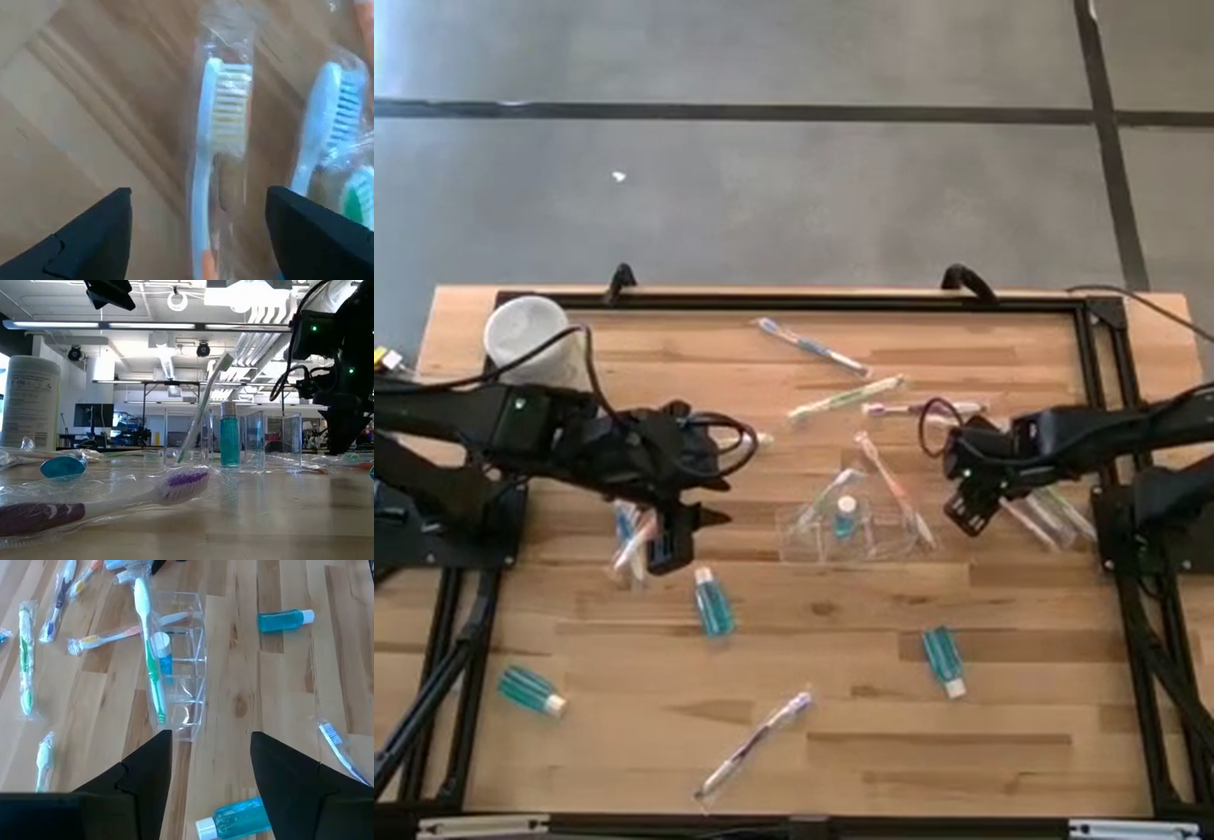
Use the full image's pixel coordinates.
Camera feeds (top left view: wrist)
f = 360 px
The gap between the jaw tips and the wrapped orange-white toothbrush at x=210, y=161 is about 0.016 metres.
